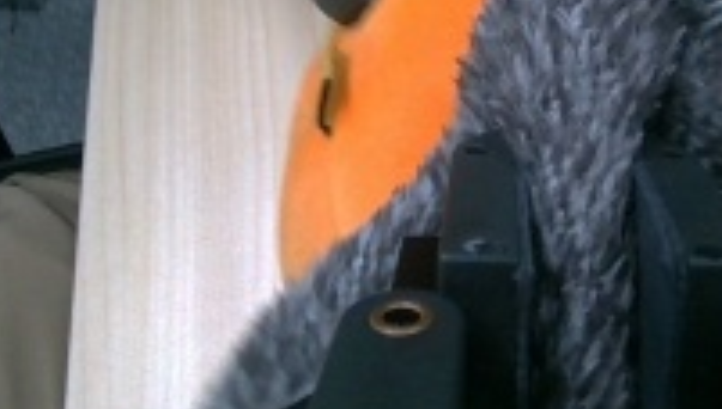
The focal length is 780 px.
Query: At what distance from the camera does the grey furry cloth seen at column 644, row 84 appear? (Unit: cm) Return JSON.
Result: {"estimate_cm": 8.7}
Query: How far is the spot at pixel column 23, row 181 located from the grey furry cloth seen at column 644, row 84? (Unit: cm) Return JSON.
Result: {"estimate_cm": 35.6}
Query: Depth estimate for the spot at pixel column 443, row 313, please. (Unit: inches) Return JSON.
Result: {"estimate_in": 2.7}
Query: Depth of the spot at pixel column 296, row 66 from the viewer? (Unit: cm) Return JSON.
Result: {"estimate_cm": 26.8}
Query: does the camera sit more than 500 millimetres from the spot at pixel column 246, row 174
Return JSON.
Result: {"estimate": false}
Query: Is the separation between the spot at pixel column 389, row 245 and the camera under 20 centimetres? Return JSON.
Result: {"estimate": true}
